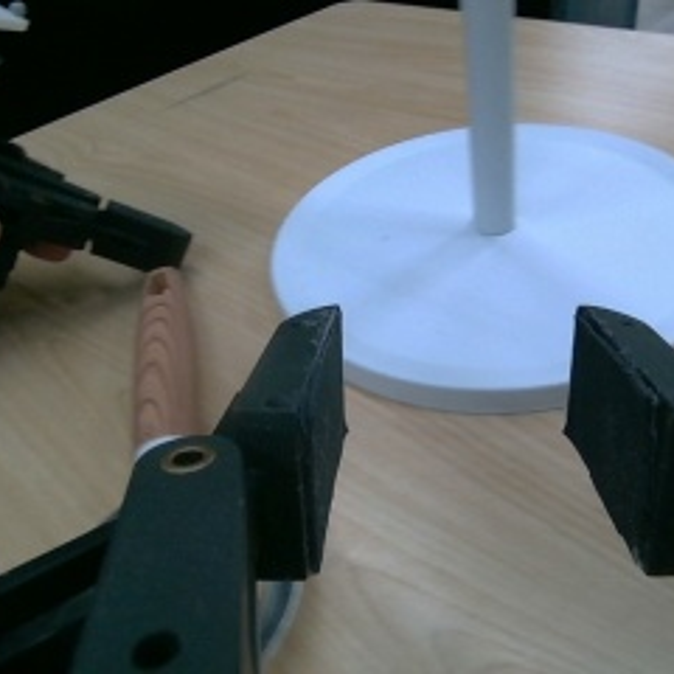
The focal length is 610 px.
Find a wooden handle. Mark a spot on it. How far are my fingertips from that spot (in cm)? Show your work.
Where the fingertips would meet: pixel (470, 372), depth ≈ 11.2 cm
Wooden handle: pixel (164, 383), depth ≈ 21.7 cm
Forward = object depth − fingertip depth = 21.7 − 11.2 = 10.5 cm
Right of the fingertips ≈ -10.1 cm
Down from the fingertips ≈ 1.0 cm
Straight-line distance = √(forward² + right² + down²) = √(10.5² + (-10.1)² + 1.0²) = 14.6 cm
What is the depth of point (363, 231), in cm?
29.2
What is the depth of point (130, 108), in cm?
48.2
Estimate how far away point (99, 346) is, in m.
0.27
